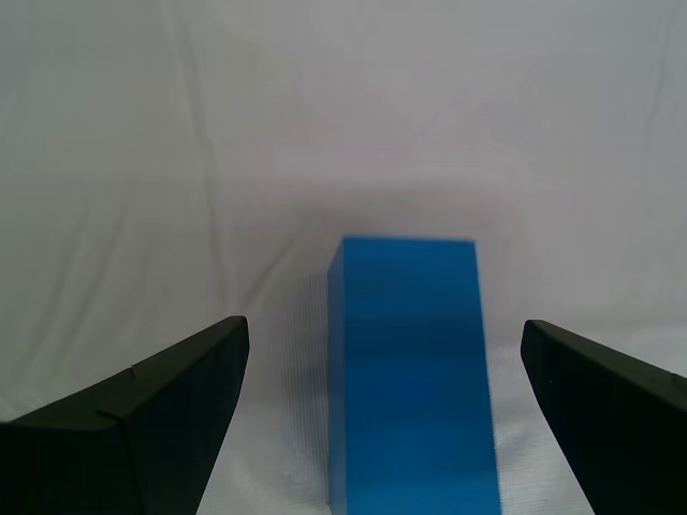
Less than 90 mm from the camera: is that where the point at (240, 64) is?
no
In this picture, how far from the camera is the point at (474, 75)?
approximately 198 mm
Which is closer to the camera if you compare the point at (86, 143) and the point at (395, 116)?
the point at (86, 143)
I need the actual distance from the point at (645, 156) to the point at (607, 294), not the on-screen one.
approximately 77 mm
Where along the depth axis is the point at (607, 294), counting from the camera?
approximately 174 mm
